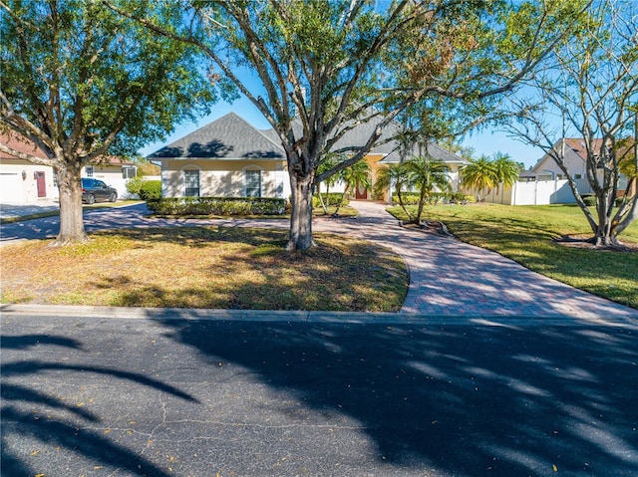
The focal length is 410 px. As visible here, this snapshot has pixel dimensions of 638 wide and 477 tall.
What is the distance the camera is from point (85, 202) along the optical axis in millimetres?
27938

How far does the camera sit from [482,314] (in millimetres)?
6352

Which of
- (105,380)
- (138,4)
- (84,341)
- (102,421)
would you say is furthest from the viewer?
(138,4)

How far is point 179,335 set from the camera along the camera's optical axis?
538 centimetres

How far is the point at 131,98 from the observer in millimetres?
10531

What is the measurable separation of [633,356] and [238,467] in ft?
15.4

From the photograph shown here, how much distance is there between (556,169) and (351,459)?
4964cm

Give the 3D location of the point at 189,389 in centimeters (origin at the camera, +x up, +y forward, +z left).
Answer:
(-144, 391, 123)

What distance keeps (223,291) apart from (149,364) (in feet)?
9.29

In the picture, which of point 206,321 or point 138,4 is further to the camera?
point 138,4

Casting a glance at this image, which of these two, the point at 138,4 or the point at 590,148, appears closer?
the point at 138,4

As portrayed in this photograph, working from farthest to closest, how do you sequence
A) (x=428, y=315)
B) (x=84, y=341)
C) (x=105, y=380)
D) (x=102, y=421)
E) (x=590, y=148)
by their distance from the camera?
(x=590, y=148)
(x=428, y=315)
(x=84, y=341)
(x=105, y=380)
(x=102, y=421)

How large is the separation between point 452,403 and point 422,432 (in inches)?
22.5

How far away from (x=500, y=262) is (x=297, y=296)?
588cm

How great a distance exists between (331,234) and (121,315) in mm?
8492

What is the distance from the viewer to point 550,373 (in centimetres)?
431

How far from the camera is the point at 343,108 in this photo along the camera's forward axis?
9172mm

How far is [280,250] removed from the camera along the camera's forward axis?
10.1m

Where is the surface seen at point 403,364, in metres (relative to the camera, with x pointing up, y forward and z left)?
(-1.39, 4.50, -0.92)

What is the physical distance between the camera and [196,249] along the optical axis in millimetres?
10734

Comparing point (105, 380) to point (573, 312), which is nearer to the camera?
point (105, 380)

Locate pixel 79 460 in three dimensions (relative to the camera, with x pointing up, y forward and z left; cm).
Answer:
(-156, 288, 168)

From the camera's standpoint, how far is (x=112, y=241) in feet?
38.0
